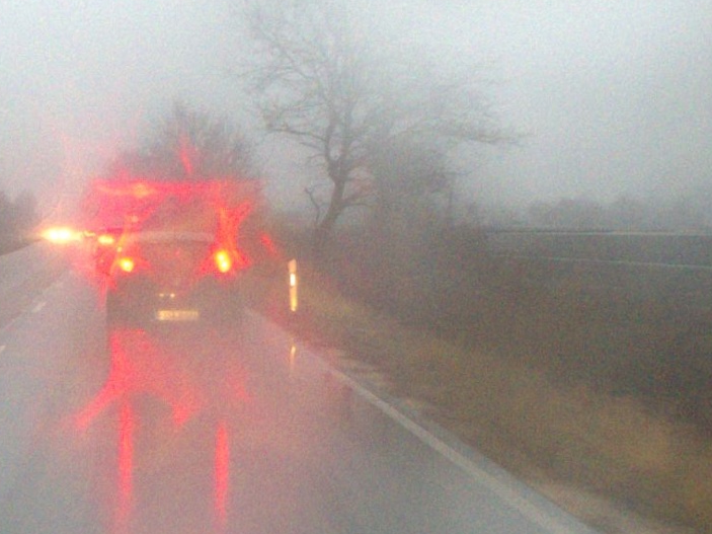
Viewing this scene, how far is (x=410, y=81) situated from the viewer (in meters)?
51.7

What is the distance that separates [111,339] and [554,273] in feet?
24.7

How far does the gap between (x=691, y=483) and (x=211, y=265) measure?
943cm

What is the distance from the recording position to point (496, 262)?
95.8 feet

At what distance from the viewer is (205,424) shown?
18.5 m

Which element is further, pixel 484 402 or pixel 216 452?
pixel 216 452

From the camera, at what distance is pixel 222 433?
18.6 meters

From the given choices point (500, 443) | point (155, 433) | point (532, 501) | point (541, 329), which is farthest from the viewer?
point (541, 329)

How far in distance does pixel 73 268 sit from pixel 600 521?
38779mm

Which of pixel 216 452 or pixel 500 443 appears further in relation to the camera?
pixel 216 452

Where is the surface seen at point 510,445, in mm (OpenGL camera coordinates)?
(1125, -1244, -12217)

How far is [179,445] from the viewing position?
1855 cm

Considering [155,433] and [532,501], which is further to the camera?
[155,433]

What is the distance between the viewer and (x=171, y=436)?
60.8 ft

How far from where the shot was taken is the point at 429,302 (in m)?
32.6

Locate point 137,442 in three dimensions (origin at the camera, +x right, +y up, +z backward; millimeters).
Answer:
(-2478, -1894, -18451)

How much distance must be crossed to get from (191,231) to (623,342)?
6.67 meters

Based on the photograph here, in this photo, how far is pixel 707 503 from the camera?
9516 mm

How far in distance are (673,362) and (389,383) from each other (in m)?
6.10

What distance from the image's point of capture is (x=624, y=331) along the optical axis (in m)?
22.6

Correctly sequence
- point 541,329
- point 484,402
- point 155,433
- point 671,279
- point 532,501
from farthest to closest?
1. point 541,329
2. point 671,279
3. point 155,433
4. point 484,402
5. point 532,501

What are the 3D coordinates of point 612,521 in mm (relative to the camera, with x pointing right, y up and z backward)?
(1402, -1336, -9265)

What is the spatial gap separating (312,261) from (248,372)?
1074 centimetres
